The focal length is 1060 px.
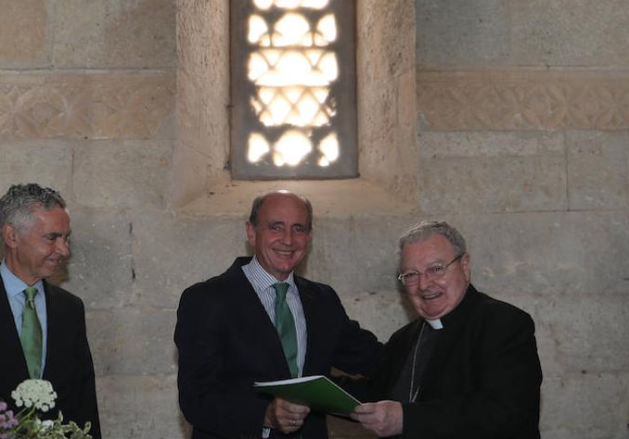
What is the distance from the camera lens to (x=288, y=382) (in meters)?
2.68

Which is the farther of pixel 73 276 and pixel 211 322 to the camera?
pixel 73 276

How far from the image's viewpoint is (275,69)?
17.8 feet

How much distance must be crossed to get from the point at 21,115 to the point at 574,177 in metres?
2.50

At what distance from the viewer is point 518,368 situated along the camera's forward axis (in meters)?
3.23

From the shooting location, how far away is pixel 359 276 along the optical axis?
186 inches

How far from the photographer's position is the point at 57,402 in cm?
365

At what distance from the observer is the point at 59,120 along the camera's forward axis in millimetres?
4745

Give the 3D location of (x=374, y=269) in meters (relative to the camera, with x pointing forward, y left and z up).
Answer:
(4.72, -0.27, -0.22)

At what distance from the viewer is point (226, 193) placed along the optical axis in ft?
16.7

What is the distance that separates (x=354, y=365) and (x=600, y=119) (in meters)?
1.73

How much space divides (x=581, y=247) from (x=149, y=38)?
7.14ft

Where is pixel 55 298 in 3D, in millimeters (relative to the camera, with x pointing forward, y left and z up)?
(3927, 950, -290)

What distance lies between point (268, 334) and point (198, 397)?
330 mm

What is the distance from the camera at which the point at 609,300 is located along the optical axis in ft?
15.5

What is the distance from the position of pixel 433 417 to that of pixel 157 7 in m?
2.59

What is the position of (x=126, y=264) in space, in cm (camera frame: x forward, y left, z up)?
(470, 83, -20)

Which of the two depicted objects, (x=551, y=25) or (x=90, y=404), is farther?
(x=551, y=25)

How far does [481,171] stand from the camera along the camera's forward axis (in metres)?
4.77

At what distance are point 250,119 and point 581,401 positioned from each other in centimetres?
212

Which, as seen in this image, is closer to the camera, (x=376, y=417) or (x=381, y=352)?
(x=376, y=417)

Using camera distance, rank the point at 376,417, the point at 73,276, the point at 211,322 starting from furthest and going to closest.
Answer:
1. the point at 73,276
2. the point at 211,322
3. the point at 376,417

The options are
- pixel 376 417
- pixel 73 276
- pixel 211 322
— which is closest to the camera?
pixel 376 417
